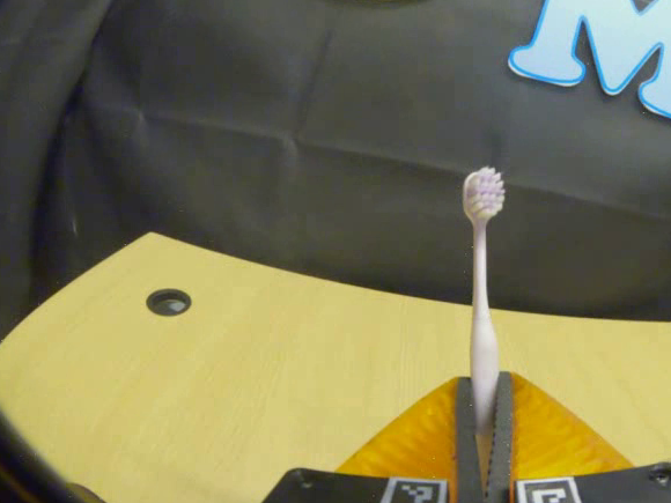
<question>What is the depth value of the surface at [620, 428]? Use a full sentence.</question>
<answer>The estimated depth of the surface at [620, 428] from the camera is 26.7 cm.</answer>
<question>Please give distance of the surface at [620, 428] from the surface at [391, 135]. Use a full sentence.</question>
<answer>The surface at [391, 135] lies at a distance from the surface at [620, 428] of about 53.8 cm.</answer>
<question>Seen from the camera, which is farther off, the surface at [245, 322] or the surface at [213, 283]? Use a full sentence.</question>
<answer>Looking at the surface at [245, 322] and the surface at [213, 283], the one further back is the surface at [213, 283].</answer>
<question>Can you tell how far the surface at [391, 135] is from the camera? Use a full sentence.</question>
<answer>The camera is separated from the surface at [391, 135] by 52.8 cm.</answer>
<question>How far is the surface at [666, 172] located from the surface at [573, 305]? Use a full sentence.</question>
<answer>The distance separating the surface at [666, 172] and the surface at [573, 305] is roughly 33.4 cm.</answer>
